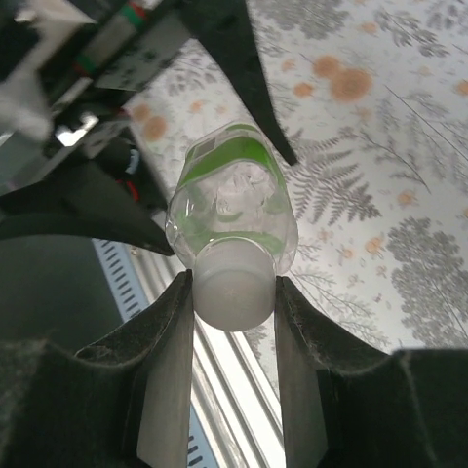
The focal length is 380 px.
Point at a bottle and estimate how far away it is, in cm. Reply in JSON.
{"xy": [232, 231], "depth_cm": 16.5}
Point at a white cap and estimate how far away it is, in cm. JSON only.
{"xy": [234, 270], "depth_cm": 13.8}
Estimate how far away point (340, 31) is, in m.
0.469
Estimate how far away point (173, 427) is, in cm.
7.3
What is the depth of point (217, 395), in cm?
40.9
